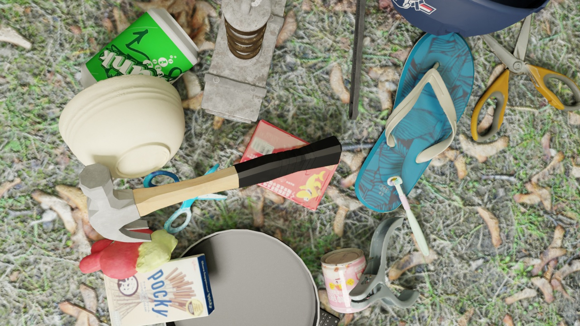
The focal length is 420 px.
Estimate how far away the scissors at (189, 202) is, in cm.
57.3
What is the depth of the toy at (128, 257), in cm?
57.0
